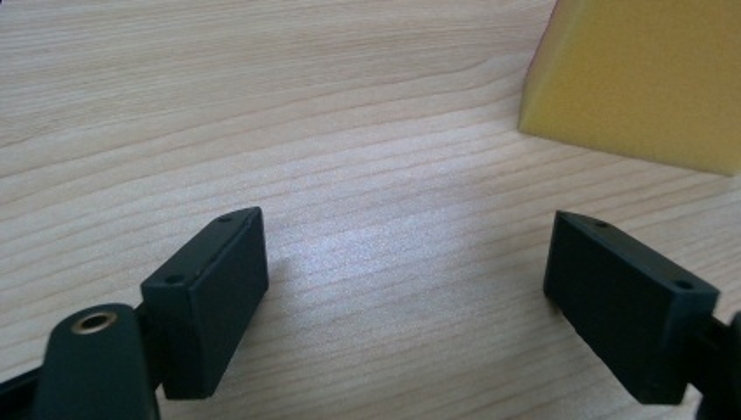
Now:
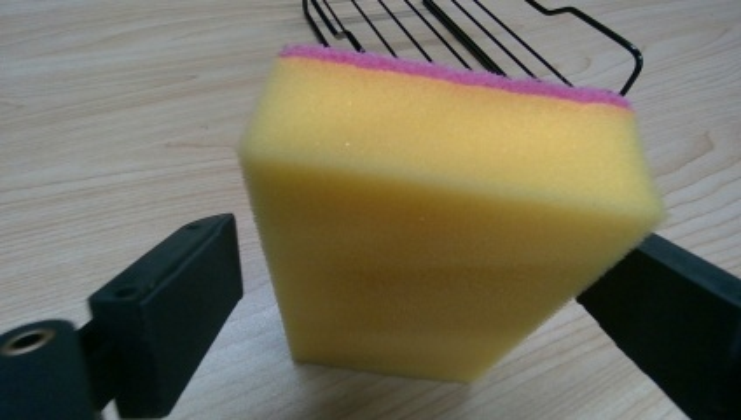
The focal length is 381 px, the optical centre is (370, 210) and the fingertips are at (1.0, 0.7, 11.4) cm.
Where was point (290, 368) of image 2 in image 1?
[516, 139]
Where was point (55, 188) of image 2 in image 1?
out of view
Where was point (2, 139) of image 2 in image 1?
out of view
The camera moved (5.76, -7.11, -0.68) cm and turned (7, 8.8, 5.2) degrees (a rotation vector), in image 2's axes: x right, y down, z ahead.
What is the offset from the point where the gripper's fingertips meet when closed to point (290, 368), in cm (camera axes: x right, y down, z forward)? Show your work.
In image 1: (516, 139)
Lens distortion: small
Without the rotation = (516, 139) rotated by (-7, -8.8, -5.2) degrees = (446, 179)
Disparity in y = 179 - 368 = -189 px
Pixels from centre = 179 - 210 = -31 px
Depth = (focal length * move down - pixels from centre * move ahead) / disparity = (381 * (-7.11) - (-31) * (-0.68)) / (-189) = (-2708.91 - 21.08) / (-189) = -2729.99 / (-189) = 14.4 cm
Right of the camera = (x - centre x) * depth / focal length = (290 - 370) * 14.4 / 381 = -3.0 cm
Down from the camera = (y - centre y) * depth / focal length = (368 - 210) * 14.4 / 381 = 6.0 cm
Offset = (right, down, depth) - fingertips = (-3.0, 6.0, 14.4) - (1.0, 0.7, 11.4) = (-4.0, 5.3, 3.0) cm
Would the fingertips close on that exact spot? no
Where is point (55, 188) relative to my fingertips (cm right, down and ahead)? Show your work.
In image 1: out of view, so can't triangulate
Depth: about 18.0 cm
Right of the camera: about -15.1 cm
Down from the camera: about -1.1 cm
Offset = (right, down, depth) - fingertips = (-15.1, -1.1, 18.0) - (1.0, 0.7, 11.4) = (-16.1, -1.8, 6.6) cm
Would the fingertips close on that exact spot? no
